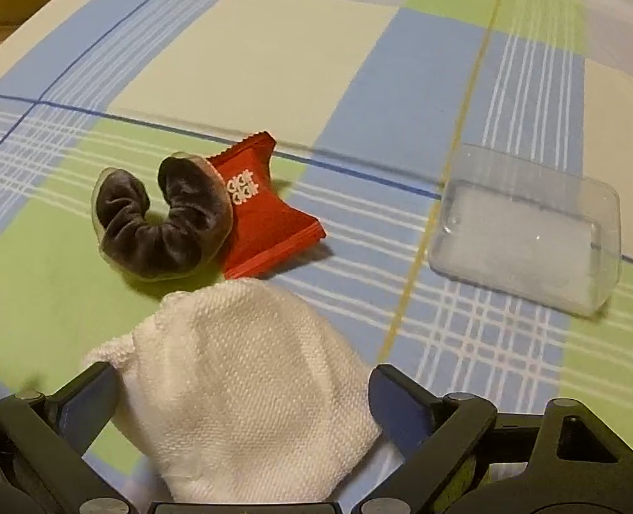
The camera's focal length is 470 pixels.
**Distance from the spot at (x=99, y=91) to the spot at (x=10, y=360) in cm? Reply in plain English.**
Taking depth into account, the spot at (x=10, y=360) and the spot at (x=99, y=91) are 19.9 centimeters apart.

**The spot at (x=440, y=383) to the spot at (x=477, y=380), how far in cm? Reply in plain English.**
The distance separating the spot at (x=440, y=383) and the spot at (x=477, y=380) is roughly 1.6 centimeters.

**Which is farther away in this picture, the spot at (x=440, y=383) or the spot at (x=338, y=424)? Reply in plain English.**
Of the spot at (x=440, y=383) and the spot at (x=338, y=424), the more remote from the camera is the spot at (x=440, y=383).

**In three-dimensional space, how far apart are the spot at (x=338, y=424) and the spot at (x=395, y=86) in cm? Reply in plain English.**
The vector from the spot at (x=338, y=424) to the spot at (x=395, y=86) has a length of 20.9 centimeters.

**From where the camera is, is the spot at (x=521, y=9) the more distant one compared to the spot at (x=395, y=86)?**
Yes

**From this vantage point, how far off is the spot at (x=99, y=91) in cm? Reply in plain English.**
The spot at (x=99, y=91) appears at a camera distance of 29.7 centimeters.

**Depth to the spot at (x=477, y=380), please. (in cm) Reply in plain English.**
The estimated depth of the spot at (x=477, y=380) from the camera is 17.9 centimeters.

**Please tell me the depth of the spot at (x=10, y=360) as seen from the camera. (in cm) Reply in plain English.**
The spot at (x=10, y=360) appears at a camera distance of 18.8 centimeters.

